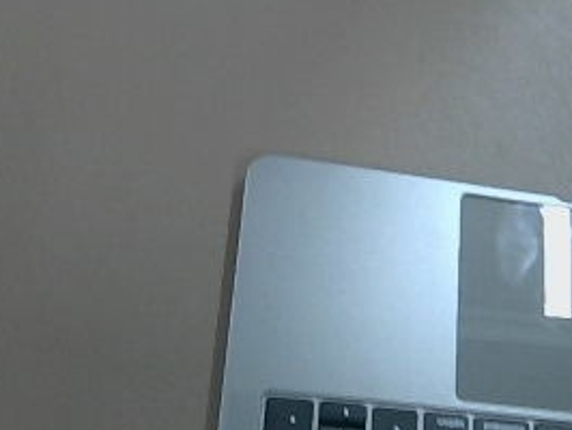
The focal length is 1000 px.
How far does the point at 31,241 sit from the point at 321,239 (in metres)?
0.105

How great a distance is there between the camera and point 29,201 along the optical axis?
0.382 meters

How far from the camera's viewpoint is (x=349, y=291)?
1.229 feet

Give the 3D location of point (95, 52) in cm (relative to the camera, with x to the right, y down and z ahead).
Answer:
(-7.3, -6.3, 41.0)

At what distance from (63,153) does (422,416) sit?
166 millimetres

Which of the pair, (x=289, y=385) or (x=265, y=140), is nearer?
(x=289, y=385)

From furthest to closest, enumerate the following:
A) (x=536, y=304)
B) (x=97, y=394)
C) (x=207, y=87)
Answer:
(x=207, y=87) → (x=536, y=304) → (x=97, y=394)

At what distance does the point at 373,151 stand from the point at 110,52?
0.110 metres

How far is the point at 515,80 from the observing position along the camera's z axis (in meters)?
0.434

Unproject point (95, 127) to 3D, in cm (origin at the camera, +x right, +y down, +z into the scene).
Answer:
(-7.1, -3.3, 39.7)

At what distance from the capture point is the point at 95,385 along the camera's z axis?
0.357 meters

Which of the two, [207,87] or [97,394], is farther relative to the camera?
[207,87]

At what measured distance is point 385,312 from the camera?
1.223 feet

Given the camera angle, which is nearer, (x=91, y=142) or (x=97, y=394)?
(x=97, y=394)

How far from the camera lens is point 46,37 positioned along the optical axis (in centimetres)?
41.0

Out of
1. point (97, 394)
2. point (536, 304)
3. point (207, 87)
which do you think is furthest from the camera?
point (207, 87)

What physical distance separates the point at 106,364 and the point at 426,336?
11.6cm

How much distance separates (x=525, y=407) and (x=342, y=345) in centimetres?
7.3

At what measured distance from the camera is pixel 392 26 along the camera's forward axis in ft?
1.429

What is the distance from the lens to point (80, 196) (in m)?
0.385

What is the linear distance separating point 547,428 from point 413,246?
0.086 metres

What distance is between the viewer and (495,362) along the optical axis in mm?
370

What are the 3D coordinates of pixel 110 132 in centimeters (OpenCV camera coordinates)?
(-6.6, -3.1, 39.7)
